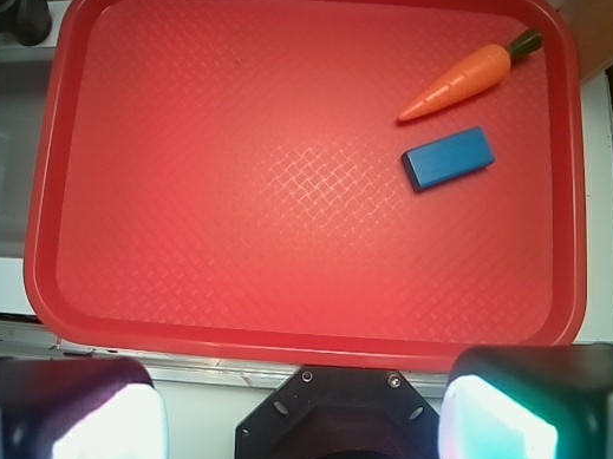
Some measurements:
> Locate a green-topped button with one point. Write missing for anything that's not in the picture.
missing
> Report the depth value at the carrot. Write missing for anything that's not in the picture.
roughly 11.6 in
